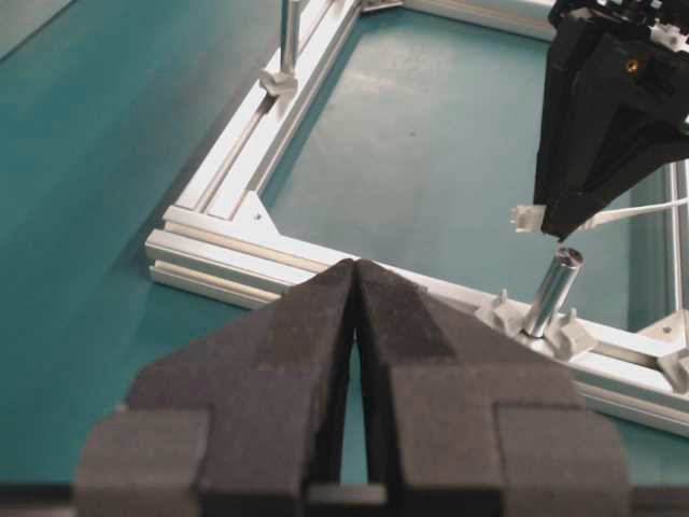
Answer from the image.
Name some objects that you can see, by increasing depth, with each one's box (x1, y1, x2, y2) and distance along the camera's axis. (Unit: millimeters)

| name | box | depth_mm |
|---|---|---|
| silver metal rod | [523, 248, 583, 338] | 297 |
| silver metal bracket | [545, 309, 597, 362] | 325 |
| silver metal bracket | [475, 290, 523, 337] | 332 |
| silver aluminum frame | [145, 0, 689, 436] | 354 |
| silver metal bracket | [234, 191, 279, 235] | 377 |
| silver metal rod | [281, 0, 300, 75] | 409 |
| silver metal bracket | [258, 70, 298, 97] | 426 |
| silver metal rod | [666, 162, 689, 311] | 437 |

